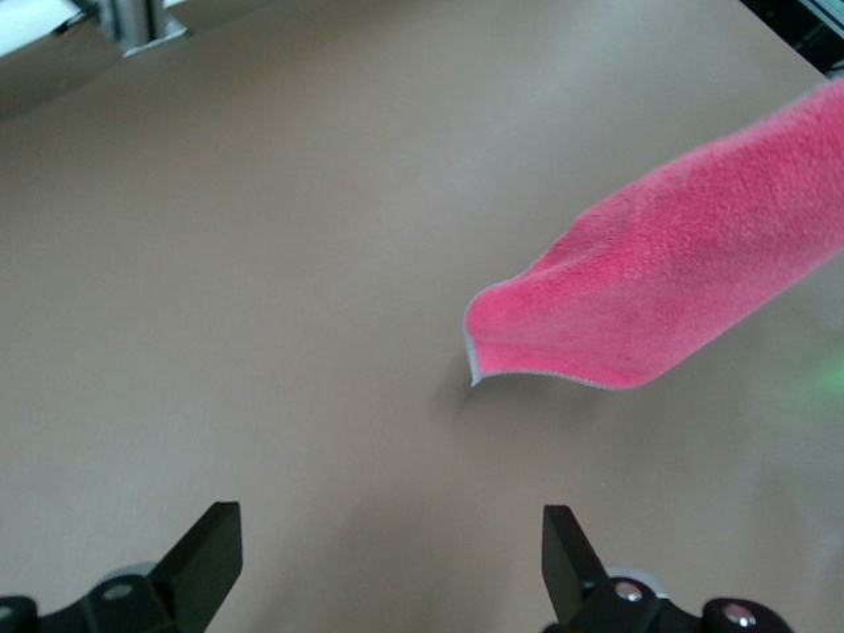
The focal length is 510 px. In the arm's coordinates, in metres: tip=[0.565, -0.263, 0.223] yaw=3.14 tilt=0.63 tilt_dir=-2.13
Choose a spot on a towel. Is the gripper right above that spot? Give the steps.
Towel: at (685, 271)
Where the gripper would land: (298, 541)
Offset right in the picture ~ 0.153 m
Offset up in the picture ~ 0.118 m
Picture right, in the arm's axes = (cos(yaw), sin(yaw)) = (cos(3.14), sin(3.14)) = (-1.000, 0.002)
Picture up, in the arm's axes = (-sin(yaw), cos(yaw)) = (-0.002, -1.000)
Move = offset right * picture right + offset up * picture up = 0.153 * (-1.000, 0.002) + 0.118 * (-0.002, -1.000) = (-0.153, -0.118) m
New position = tip + move = (0.565, -0.263) + (-0.153, -0.118) = (0.412, -0.381) m
Length of the move = sqrt((-0.153)**2 + (-0.118)**2) = 0.193 m
Lined up (within 0.02 m)? 0.193 >= 0.02, so no
